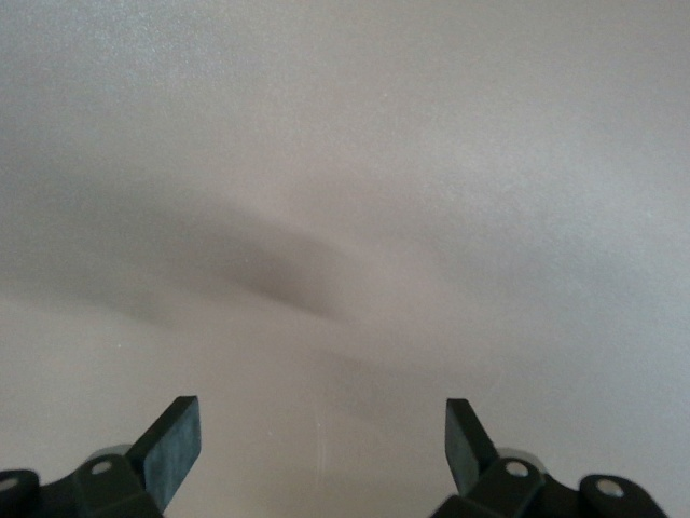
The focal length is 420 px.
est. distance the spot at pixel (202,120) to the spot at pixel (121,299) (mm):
98
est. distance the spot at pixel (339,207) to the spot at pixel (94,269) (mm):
124
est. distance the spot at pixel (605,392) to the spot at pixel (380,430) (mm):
131
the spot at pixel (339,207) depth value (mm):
200
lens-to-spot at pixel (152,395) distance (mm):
227
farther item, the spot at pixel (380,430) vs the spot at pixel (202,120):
spot at pixel (380,430)
